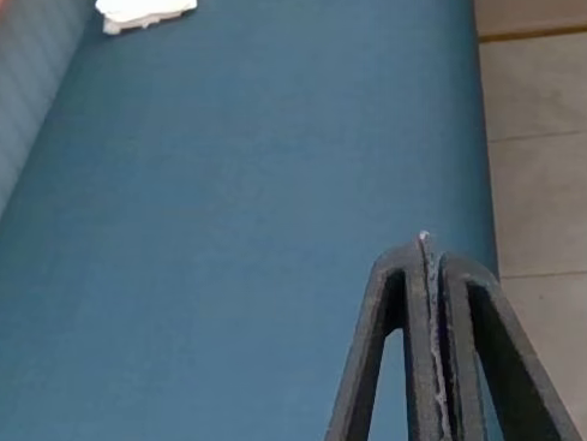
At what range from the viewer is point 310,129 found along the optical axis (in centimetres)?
85.2

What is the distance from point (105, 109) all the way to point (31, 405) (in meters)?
0.402

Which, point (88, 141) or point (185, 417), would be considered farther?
point (88, 141)

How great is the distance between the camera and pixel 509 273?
123.0 centimetres

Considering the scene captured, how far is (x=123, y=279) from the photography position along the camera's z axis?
0.760m

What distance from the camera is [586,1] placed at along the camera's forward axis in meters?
1.613

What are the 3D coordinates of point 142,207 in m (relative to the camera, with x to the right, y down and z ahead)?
(-0.152, -0.012, 0.826)

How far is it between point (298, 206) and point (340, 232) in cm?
5.7

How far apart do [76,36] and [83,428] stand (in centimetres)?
60.2

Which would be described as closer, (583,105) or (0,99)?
(0,99)

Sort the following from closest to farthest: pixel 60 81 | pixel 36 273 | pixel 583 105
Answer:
1. pixel 36 273
2. pixel 60 81
3. pixel 583 105

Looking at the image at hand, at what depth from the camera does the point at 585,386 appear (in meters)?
1.067

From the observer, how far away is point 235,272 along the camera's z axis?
735mm

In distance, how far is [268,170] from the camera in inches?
32.31

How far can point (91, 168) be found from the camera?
2.921ft

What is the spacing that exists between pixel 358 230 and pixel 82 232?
28.8cm

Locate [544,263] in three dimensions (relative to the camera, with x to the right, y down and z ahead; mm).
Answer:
(404, 69, 1228)

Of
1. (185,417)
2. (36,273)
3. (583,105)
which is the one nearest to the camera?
(185,417)

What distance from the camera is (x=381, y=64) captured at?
0.902 metres

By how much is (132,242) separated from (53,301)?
0.094 metres

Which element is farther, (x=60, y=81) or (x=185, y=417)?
(x=60, y=81)

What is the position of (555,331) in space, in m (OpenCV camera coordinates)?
(0.394, 0.165, 1.140)

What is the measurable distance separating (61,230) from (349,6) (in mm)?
444
